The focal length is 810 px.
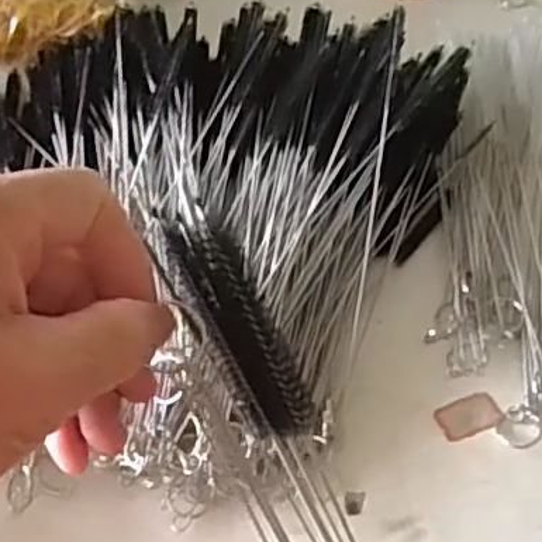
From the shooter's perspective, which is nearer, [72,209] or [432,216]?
[72,209]

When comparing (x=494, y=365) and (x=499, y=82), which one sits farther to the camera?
(x=499, y=82)

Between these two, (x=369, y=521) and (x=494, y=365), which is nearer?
(x=369, y=521)

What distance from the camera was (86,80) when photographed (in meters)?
0.58

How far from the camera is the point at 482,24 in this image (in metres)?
0.64

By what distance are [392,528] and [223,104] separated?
287 millimetres

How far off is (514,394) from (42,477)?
0.852 ft

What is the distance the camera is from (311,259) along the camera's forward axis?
479mm

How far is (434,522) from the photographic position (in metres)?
0.41

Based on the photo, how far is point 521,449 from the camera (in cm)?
43.5

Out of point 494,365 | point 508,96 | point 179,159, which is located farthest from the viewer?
point 508,96

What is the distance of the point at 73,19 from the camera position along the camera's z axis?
61.3 centimetres

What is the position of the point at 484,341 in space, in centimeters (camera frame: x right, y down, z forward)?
(12.6, 4.1, 47.0)

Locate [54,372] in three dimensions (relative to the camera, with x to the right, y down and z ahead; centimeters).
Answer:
(-5.6, 2.6, 21.4)

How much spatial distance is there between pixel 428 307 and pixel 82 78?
29.1 cm

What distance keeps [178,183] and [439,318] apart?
182 millimetres

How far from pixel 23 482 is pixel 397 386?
0.21 m

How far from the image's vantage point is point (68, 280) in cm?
26.3

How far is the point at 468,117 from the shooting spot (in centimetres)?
57.4

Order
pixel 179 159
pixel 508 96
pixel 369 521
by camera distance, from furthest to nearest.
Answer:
pixel 508 96 > pixel 179 159 > pixel 369 521

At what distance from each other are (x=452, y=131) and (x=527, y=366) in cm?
18.1

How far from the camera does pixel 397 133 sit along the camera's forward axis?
503mm

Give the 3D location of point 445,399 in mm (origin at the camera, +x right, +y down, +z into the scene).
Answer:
(100, 73, 458)
